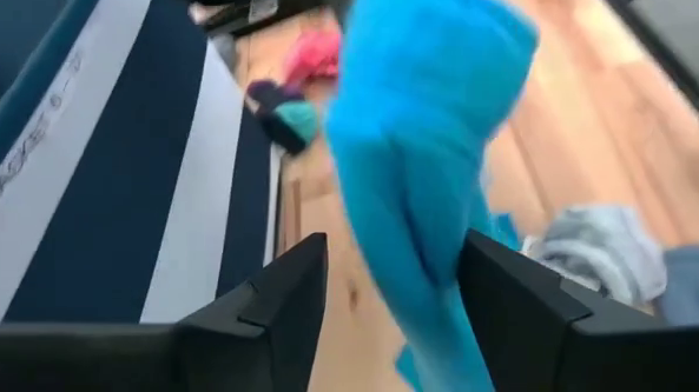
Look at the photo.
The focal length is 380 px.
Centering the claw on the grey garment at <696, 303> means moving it 20 cm right and 10 cm down.
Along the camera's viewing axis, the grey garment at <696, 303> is 24 cm out.
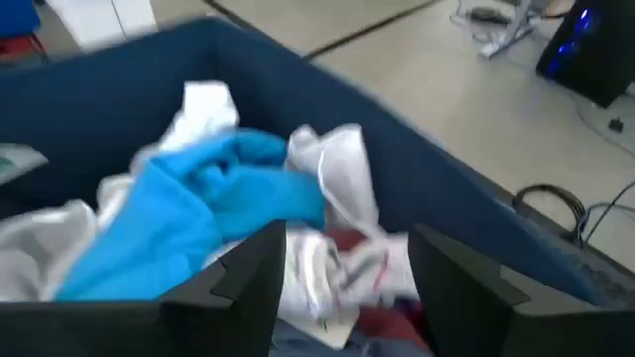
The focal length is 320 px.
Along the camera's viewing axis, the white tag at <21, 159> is 28 cm out.
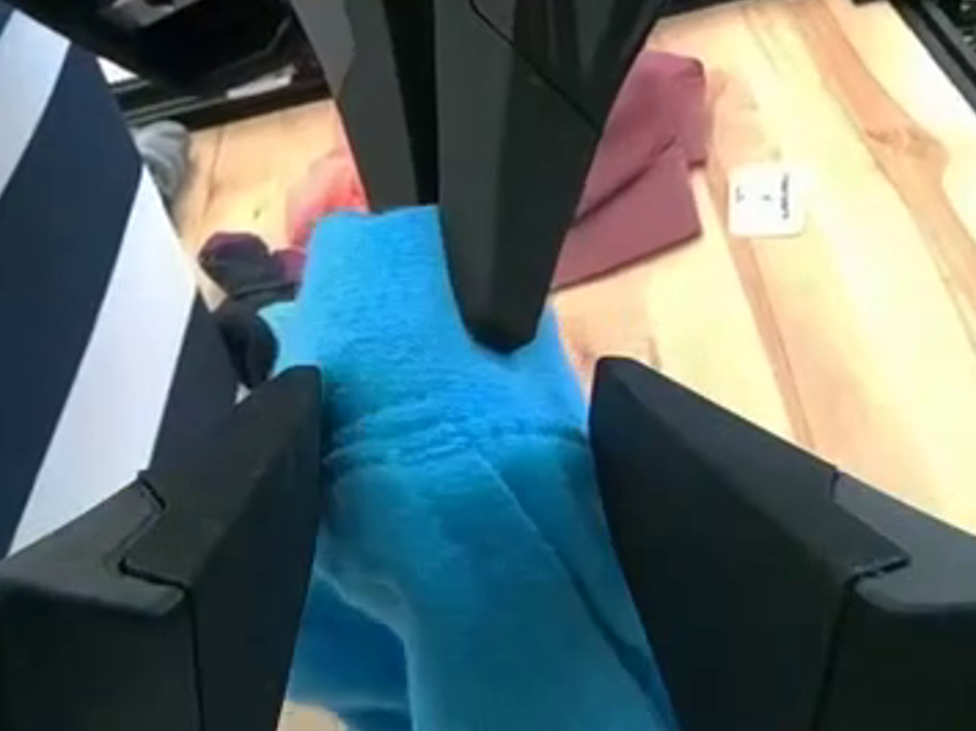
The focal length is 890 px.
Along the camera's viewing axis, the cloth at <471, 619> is 10 cm out.
